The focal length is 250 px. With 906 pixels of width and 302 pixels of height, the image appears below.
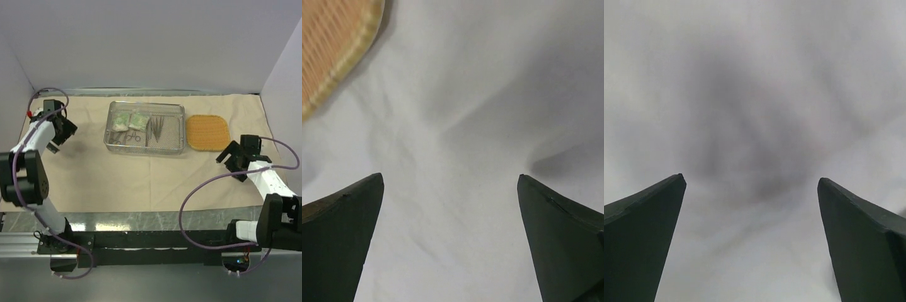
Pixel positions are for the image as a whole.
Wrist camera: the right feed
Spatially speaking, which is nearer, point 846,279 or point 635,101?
point 846,279

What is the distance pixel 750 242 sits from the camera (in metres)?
0.245

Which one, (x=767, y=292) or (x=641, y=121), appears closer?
(x=641, y=121)

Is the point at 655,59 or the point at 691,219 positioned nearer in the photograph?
the point at 655,59

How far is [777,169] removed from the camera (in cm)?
22.1

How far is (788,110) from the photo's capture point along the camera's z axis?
0.203 m

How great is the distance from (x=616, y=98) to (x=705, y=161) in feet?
0.263

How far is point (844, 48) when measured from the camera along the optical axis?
192 millimetres

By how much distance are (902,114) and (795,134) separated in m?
0.102

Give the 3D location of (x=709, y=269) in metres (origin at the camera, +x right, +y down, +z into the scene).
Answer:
(-0.046, 0.121, 0.249)

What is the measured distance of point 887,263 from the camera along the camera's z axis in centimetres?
6.7

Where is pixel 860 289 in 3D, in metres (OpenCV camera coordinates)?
(0.037, 0.049, 0.085)

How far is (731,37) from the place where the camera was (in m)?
0.177

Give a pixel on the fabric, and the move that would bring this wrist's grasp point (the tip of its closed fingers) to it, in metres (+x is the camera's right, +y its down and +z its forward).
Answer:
(761, 75), offset (0.008, -0.076, 0.040)

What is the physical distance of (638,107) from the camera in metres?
0.184

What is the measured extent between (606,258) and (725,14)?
0.161m

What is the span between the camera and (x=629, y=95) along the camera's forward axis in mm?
180

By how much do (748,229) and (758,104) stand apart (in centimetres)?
12.2
